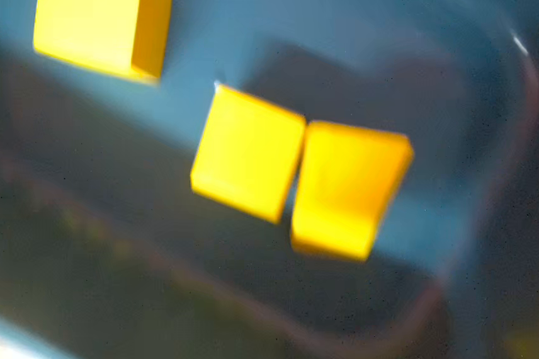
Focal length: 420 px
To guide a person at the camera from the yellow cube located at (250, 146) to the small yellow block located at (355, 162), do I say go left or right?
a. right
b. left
a
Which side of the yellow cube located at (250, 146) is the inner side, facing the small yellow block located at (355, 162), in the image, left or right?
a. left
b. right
b
